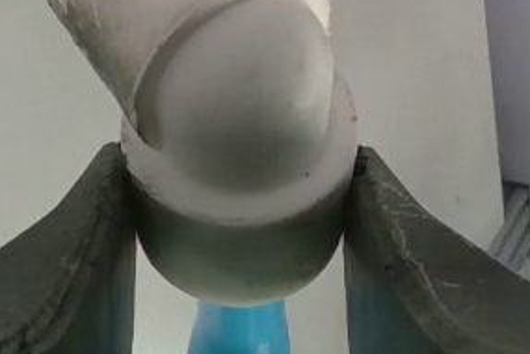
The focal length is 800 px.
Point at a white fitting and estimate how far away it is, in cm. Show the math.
Pixel: (188, 6)
Edge pixels: (122, 114), (327, 35)
Span in pixels = sqrt((327 - 122)^2 + (114 - 35)^2) = 220 px
Real span ≈ 3.2 cm
Distance from the camera = focal length * real span / span in pixels = 800 * 3.2 / 220 = 11.6 cm
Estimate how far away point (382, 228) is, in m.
0.10
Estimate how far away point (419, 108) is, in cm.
59.4
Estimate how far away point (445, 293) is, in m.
0.08
